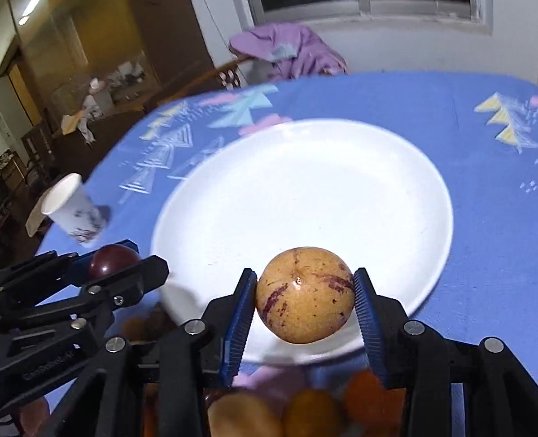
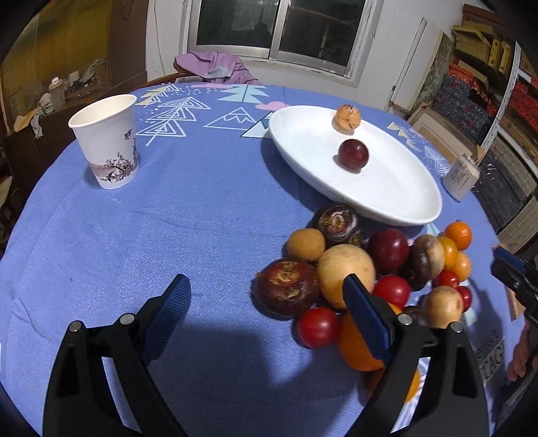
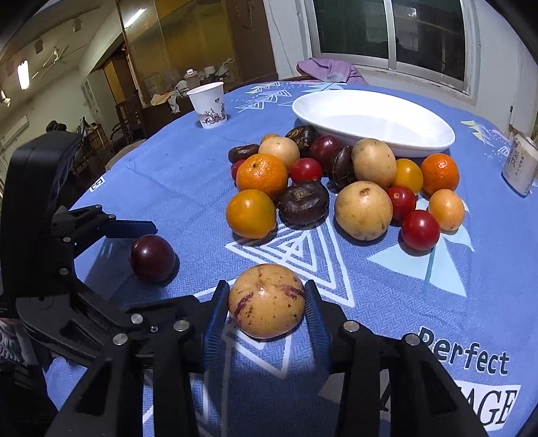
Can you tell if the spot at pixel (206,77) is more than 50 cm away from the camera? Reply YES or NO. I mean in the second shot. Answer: YES
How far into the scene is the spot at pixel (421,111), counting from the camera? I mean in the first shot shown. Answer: Roughly 31.0 cm.
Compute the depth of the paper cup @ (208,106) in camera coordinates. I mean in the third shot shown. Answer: Maybe 34.5 cm.
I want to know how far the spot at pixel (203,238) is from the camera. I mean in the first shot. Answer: Depth: 26.3 cm.
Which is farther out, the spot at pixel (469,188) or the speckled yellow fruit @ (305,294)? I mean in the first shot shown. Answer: The spot at pixel (469,188), I'd say.
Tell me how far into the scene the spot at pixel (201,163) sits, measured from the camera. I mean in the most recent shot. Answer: I'd estimate 27.6 cm.
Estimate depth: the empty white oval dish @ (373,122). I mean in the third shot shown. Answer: That's 28.8 cm.
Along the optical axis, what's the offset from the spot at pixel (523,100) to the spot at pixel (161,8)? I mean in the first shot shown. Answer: I'd say 61.8 cm.
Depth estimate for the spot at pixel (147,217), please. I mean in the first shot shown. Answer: About 32.8 cm.
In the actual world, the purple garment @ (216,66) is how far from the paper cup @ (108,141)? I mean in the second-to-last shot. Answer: Roughly 91.5 cm in a straight line.
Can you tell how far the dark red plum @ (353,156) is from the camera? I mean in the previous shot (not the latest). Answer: The camera is 23.4 cm from the dark red plum @ (353,156).
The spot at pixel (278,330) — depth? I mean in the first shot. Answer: It's 10.5 cm away.
